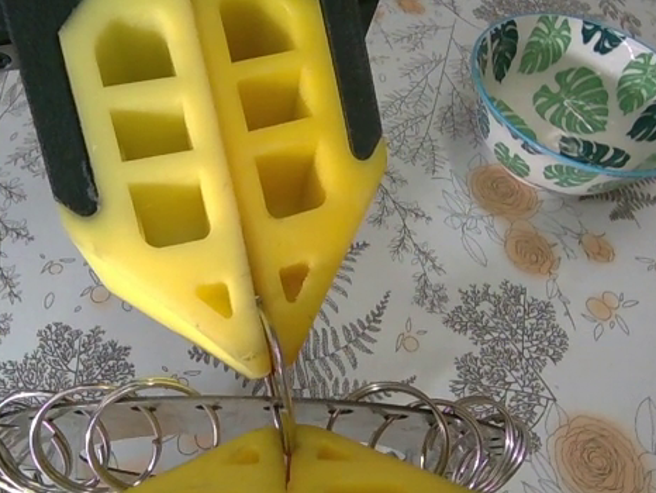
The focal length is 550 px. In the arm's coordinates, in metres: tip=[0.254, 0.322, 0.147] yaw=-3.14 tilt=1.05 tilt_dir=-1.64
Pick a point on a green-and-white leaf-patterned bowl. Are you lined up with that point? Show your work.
Green-and-white leaf-patterned bowl: at (591, 104)
Where the gripper would land, going straight down: (285, 454)
Gap right in the image ≈ 0.204 m
Gap up in the image ≈ 0.229 m
Image right, in the arm's axes = (cos(yaw), sin(yaw)) = (cos(-3.14), sin(-3.14)) = (-1.000, -0.002)
Image up, in the arm's axes = (-sin(yaw), cos(yaw)) = (0.002, -1.000)
Move = gap right * image right + gap up * image up = 0.204 * (-1.000, -0.002) + 0.229 * (0.002, -1.000) = (-0.204, -0.229) m
Target = tip + move = (0.254, 0.322) + (-0.204, -0.229) = (0.050, 0.093) m
Length of the move = sqrt((-0.204)^2 + (-0.229)^2) = 0.307 m
Lined up (within 0.02 m)? 0.307 >= 0.02, so no
